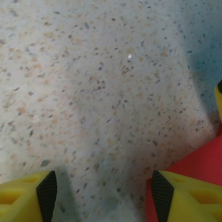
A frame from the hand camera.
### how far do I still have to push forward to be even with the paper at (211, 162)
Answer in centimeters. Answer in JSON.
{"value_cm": 3.5}

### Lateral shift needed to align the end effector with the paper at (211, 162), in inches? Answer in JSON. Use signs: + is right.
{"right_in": 3.2}

